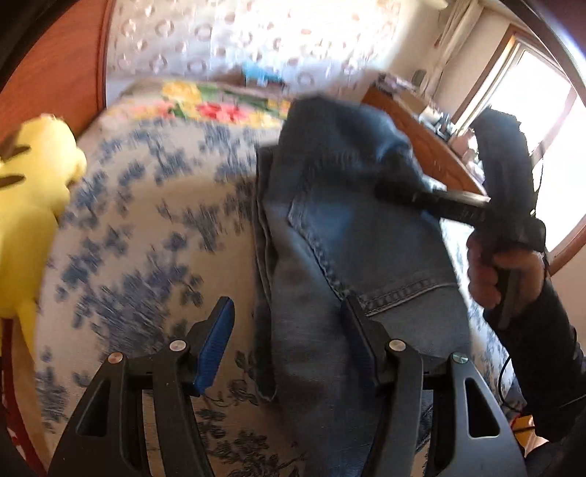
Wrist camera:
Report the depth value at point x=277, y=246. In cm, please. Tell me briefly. 13.3 cm, roughly.
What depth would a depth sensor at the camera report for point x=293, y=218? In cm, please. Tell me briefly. About 14.2 cm.
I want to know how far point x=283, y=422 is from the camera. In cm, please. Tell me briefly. About 10.0 cm from the camera.
